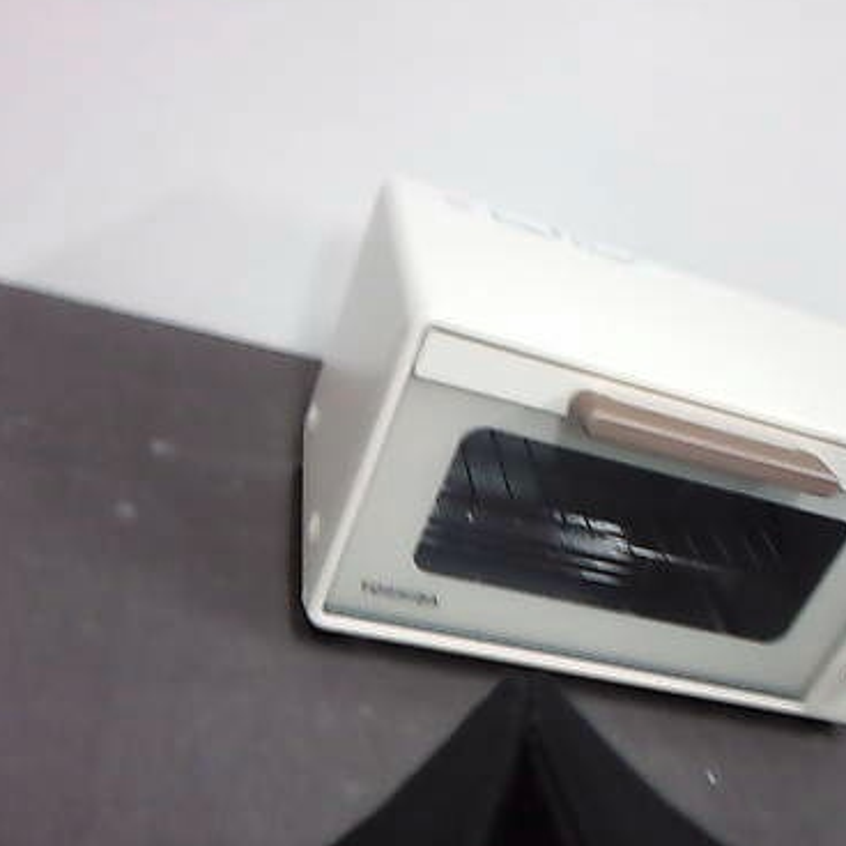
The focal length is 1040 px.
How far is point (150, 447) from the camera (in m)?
0.643
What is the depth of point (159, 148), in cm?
70.9
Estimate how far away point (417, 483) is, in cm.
48.8
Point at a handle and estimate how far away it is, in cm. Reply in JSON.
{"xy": [631, 428], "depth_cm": 45.6}
